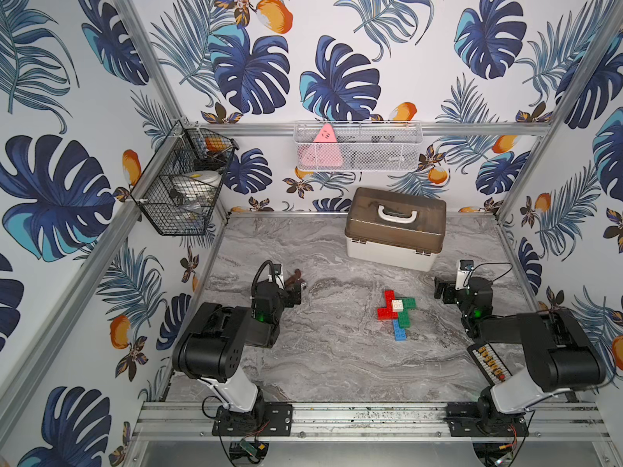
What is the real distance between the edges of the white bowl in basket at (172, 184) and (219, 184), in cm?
12.3
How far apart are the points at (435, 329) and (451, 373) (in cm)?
13.3
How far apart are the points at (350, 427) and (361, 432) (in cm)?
3.2
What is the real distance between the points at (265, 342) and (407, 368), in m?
0.424
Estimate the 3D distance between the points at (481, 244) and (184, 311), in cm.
112.4
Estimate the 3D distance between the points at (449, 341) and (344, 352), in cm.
32.8
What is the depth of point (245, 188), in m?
1.184
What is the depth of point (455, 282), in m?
0.866
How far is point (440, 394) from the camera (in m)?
0.807
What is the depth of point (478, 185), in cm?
116.6
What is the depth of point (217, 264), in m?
1.093
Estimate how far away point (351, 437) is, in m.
0.746
